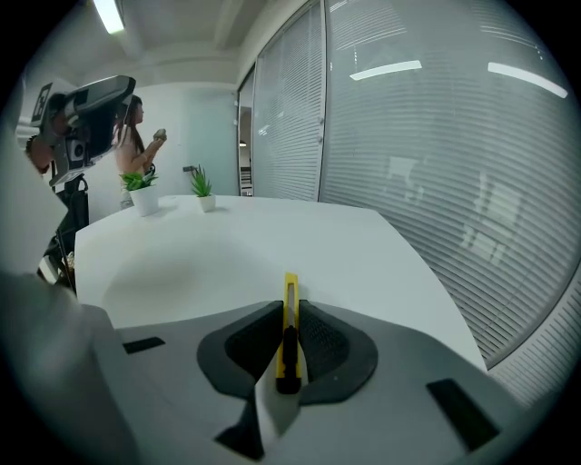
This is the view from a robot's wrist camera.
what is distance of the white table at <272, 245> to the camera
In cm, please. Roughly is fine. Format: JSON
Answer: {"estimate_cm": 22}
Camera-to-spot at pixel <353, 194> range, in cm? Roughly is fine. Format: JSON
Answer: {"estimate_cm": 56}
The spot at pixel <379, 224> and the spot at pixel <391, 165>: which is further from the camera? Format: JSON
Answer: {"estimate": "spot at pixel <391, 165>"}
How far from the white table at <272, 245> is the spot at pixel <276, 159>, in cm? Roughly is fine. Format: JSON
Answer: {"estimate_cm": 100}
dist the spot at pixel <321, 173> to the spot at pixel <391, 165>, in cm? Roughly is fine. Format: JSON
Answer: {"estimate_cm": 35}
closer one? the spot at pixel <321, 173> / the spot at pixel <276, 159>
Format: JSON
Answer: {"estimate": "spot at pixel <321, 173>"}
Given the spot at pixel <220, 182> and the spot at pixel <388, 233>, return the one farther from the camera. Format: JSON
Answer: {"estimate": "spot at pixel <220, 182>"}
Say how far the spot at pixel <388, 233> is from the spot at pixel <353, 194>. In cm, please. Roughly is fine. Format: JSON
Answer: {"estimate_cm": 32}
